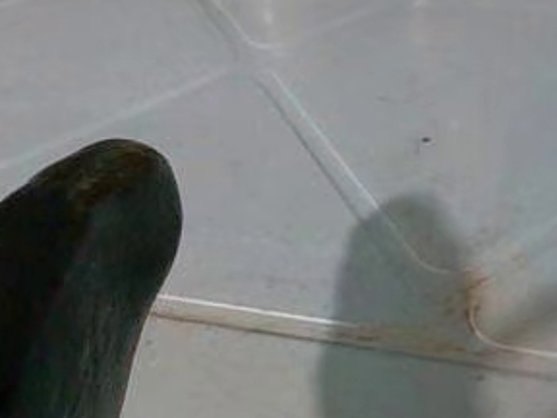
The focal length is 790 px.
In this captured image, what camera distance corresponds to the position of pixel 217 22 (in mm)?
265

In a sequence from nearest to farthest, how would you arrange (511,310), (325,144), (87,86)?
(511,310)
(325,144)
(87,86)

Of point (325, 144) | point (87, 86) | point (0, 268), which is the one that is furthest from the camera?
point (87, 86)

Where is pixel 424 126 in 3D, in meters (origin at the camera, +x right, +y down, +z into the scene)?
(0.037, -0.021, 0.195)

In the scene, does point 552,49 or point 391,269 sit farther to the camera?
point 552,49

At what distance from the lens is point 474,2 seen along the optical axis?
0.246 metres

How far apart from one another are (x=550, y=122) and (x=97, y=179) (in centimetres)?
13.4

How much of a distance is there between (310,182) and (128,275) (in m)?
0.099

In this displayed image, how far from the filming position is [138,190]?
0.091 m

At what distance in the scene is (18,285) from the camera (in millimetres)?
71

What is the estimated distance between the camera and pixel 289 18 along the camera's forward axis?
0.259 metres

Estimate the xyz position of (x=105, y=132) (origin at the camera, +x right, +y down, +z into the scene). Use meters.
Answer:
(-0.047, -0.021, 0.220)

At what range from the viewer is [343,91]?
0.215 meters

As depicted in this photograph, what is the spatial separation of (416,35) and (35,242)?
0.181 meters

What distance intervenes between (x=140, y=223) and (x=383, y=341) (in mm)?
68

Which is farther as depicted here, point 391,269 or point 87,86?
point 87,86

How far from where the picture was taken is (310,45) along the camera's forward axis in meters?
0.241

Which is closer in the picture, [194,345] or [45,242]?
[45,242]

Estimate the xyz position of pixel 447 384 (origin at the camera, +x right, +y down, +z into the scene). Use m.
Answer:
(0.029, 0.030, 0.136)

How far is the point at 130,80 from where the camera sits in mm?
242

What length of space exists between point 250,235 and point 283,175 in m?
0.022

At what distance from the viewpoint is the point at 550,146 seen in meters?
0.180

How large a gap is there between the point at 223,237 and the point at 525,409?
7.4 cm
